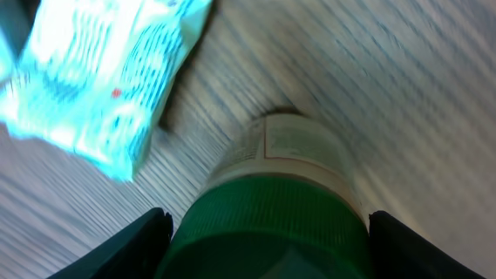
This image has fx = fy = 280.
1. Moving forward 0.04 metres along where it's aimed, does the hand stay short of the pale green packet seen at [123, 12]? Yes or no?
yes
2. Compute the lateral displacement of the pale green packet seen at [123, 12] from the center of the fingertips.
left by 7.2 centimetres
